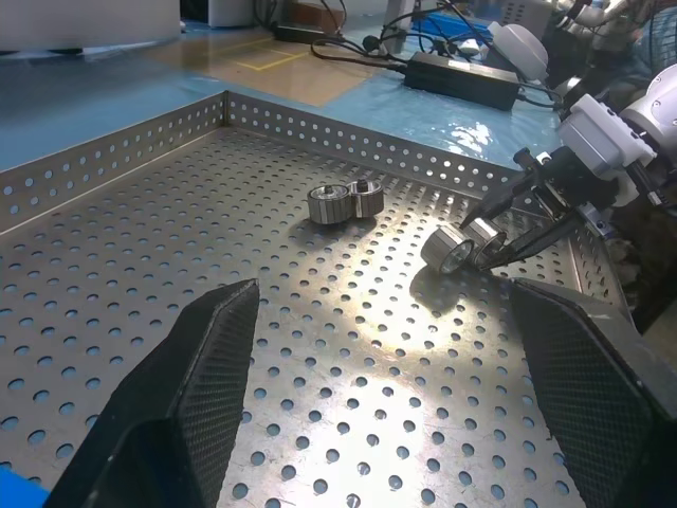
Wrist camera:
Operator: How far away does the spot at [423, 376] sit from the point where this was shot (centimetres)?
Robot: The spot at [423, 376] has a depth from the camera of 22.6 centimetres.
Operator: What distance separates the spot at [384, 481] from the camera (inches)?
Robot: The spot at [384, 481] is at a depth of 7.0 inches.
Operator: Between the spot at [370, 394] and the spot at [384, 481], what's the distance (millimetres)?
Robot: The Euclidean distance from the spot at [370, 394] to the spot at [384, 481] measures 44 millimetres.
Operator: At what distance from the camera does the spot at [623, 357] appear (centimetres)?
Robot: The range from the camera to the spot at [623, 357] is 6.5 centimetres.
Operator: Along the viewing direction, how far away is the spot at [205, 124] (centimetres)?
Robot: The camera is separated from the spot at [205, 124] by 44.7 centimetres.
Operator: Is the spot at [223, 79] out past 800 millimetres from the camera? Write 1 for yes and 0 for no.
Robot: 0
